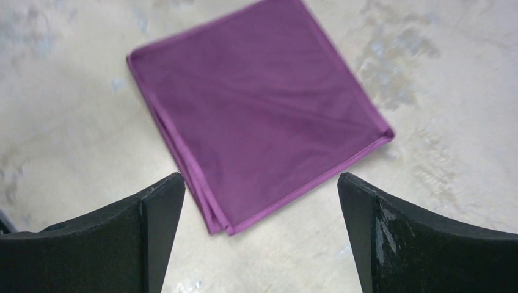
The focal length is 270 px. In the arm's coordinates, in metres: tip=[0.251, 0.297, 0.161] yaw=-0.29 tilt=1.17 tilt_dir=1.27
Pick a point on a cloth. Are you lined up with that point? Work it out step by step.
Cloth: at (269, 120)
Going straight down, the gripper lands at: (258, 201)
Offset right in the picture ≈ 0.013 m
Offset up in the picture ≈ 0.097 m
Picture right, in the arm's axes = (cos(yaw), sin(yaw)) = (cos(-0.29), sin(-0.29)) = (0.958, -0.286)
Picture up, in the arm's axes = (-sin(yaw), cos(yaw)) = (0.286, 0.958)
Move = offset right × picture right + offset up × picture up = 0.013 × (0.958, -0.286) + 0.097 × (0.286, 0.958) = (0.040, 0.089) m
New position = tip + move = (0.251, 0.297) + (0.040, 0.089) = (0.291, 0.386) m
Length of the move = √(0.040² + 0.089²) = 0.098 m
Lined up (within 0.02 m)? 0.098 ≥ 0.02, so no
